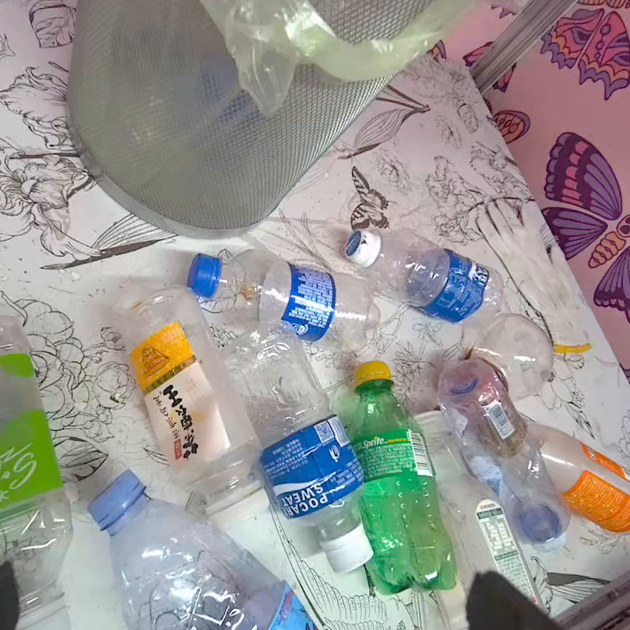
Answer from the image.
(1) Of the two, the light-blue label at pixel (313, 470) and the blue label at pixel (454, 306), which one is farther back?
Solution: the blue label
